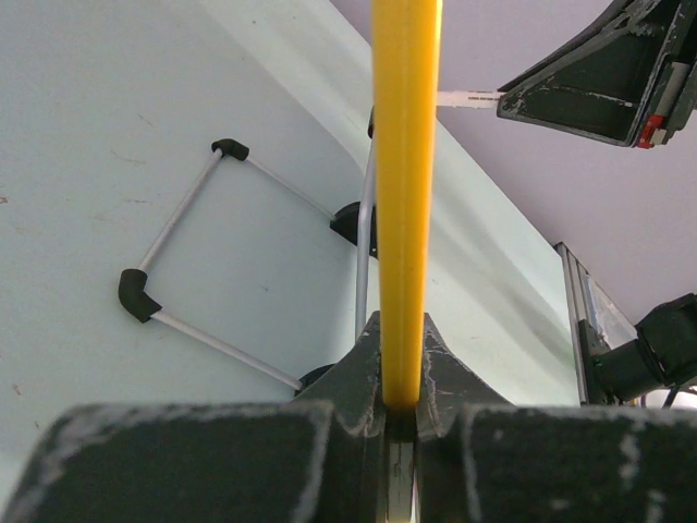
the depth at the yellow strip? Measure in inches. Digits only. 2.0
